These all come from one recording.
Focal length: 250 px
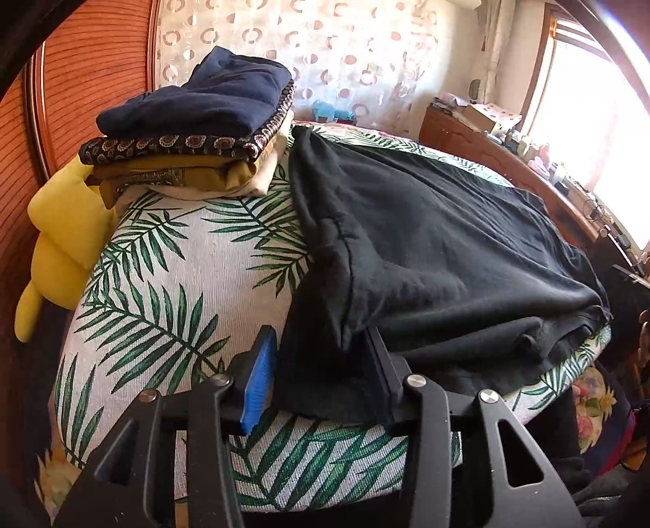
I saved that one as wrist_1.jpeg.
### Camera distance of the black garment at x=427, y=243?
Approx. 18.1cm.

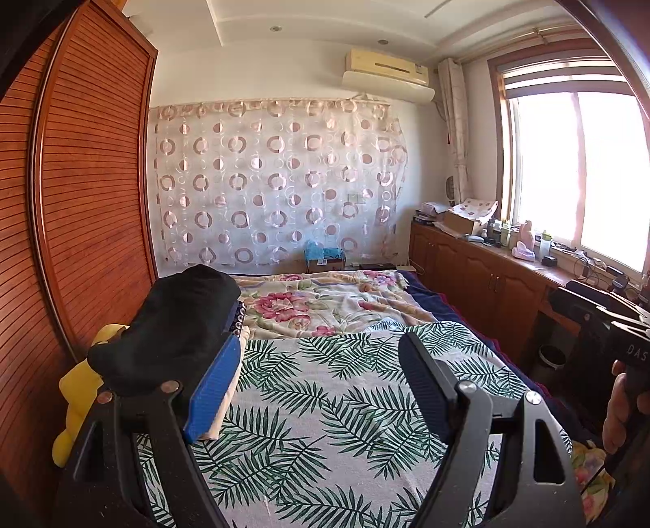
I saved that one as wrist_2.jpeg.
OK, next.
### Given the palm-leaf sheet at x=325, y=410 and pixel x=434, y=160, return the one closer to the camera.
The palm-leaf sheet at x=325, y=410.

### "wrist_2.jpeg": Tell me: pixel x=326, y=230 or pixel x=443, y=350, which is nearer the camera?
Pixel x=443, y=350.

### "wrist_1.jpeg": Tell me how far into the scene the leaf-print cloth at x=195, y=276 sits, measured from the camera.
Approx. 14.2cm.

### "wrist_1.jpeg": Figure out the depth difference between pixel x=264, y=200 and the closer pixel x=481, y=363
Approx. 8.0cm.

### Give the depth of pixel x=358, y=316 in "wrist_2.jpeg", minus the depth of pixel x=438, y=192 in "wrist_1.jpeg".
80.6cm.

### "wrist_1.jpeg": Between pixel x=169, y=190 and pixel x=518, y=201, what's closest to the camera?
Pixel x=169, y=190.

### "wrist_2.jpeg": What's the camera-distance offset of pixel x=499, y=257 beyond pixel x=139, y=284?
Approx. 32.3cm.

